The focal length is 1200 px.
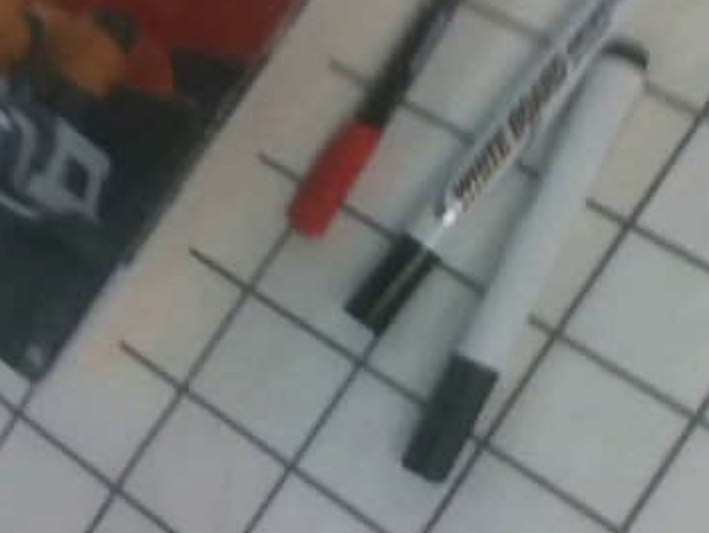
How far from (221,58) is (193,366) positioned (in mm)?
99

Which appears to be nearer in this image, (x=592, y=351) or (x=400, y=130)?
(x=592, y=351)

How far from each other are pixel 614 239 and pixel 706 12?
0.074 meters

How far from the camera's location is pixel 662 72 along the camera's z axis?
361 millimetres

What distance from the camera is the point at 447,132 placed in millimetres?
383

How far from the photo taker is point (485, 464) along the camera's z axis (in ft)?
1.148

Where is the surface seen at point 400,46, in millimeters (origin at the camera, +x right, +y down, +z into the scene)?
(15, -71, 392)

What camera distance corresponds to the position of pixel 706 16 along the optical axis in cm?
36.0

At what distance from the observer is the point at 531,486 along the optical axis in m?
0.343

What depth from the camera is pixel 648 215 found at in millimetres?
351

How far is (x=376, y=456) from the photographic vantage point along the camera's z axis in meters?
0.363

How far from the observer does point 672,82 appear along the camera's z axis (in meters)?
0.359

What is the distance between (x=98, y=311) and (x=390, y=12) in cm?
13.6

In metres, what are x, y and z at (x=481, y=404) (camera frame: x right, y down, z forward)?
(0.037, 0.040, 0.345)

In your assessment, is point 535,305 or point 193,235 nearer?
point 535,305

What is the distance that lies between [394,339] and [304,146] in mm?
75

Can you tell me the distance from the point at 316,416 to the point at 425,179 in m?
0.082

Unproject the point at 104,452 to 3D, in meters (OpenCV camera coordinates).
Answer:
(-0.082, 0.062, 0.400)

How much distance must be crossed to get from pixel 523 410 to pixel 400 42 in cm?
12.9

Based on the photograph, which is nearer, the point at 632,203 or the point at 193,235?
the point at 632,203

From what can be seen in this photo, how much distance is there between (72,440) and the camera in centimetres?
40.5
